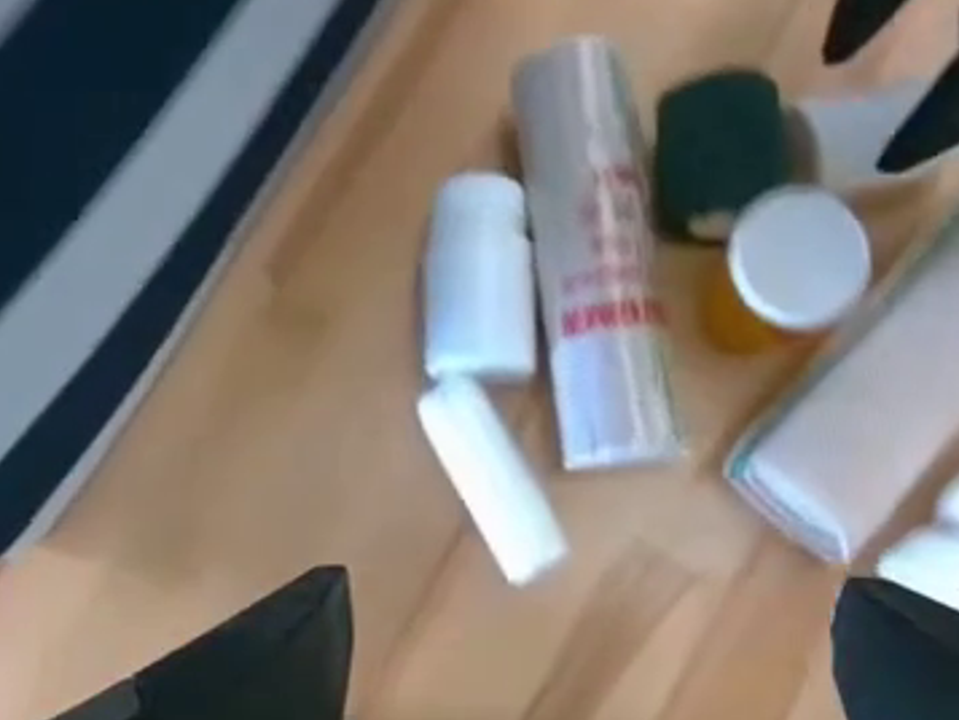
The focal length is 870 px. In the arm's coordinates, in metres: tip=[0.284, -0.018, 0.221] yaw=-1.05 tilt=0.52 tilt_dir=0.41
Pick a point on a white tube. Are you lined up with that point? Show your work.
White tube: at (495, 482)
Going straight down, the gripper lands at: (507, 604)
Error right in the picture ~ -0.005 m
Error up in the picture ~ 0.043 m
Picture right, in the arm's axes = (cos(yaw), sin(yaw)) = (cos(-1.05), sin(-1.05)) = (0.498, -0.867)
Picture up, in the arm's axes = (-sin(yaw), cos(yaw)) = (0.867, 0.498)
Move = error right * picture right + error up * picture up = -0.005 * (0.498, -0.867) + 0.043 * (0.867, 0.498) = (0.035, 0.026) m
New position = tip + move = (0.284, -0.018) + (0.035, 0.026) = (0.319, 0.008) m
Length of the move = sqrt(0.035**2 + 0.026**2) = 0.044 m
Lined up (within 0.02 m)? 0.044 >= 0.02, so no
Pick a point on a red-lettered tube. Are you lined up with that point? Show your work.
Red-lettered tube: at (595, 259)
Going straight down, the gripper lands at: (507, 604)
Error right in the picture ~ 0.028 m
Error up in the picture ~ 0.120 m
Picture right, in the arm's axes = (cos(yaw), sin(yaw)) = (cos(-1.05), sin(-1.05)) = (0.498, -0.867)
Picture up, in the arm's axes = (-sin(yaw), cos(yaw)) = (0.867, 0.498)
Move = error right * picture right + error up * picture up = 0.028 * (0.498, -0.867) + 0.120 * (0.867, 0.498) = (0.118, 0.035) m
New position = tip + move = (0.284, -0.018) + (0.118, 0.035) = (0.402, 0.017) m
Length of the move = sqrt(0.118**2 + 0.035**2) = 0.123 m
Lined up (within 0.02 m)? 0.123 >= 0.02, so no
